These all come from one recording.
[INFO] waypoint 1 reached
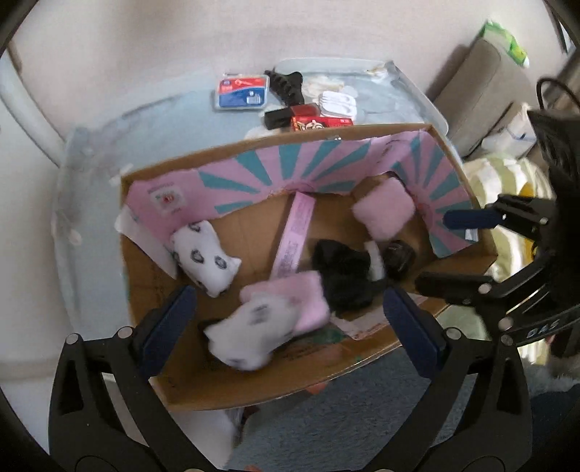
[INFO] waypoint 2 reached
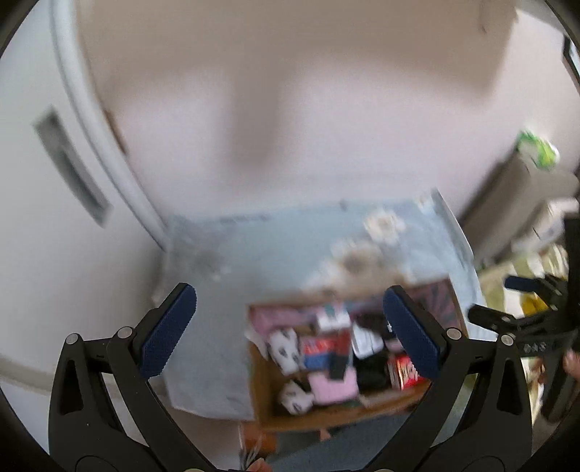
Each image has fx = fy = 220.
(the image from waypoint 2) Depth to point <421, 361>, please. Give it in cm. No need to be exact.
7 centimeters
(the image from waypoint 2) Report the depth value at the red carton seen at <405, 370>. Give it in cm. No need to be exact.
31 centimeters
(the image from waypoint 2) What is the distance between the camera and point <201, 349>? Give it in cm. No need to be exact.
34 centimeters
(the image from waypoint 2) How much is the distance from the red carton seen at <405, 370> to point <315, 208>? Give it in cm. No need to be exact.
39 centimeters
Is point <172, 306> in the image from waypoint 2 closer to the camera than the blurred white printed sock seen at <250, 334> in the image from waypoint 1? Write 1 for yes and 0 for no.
1
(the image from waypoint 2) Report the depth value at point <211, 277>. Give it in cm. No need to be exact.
40 centimeters
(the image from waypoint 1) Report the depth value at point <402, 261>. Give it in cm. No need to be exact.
23 centimeters
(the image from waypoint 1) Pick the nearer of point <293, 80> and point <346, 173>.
point <346, 173>
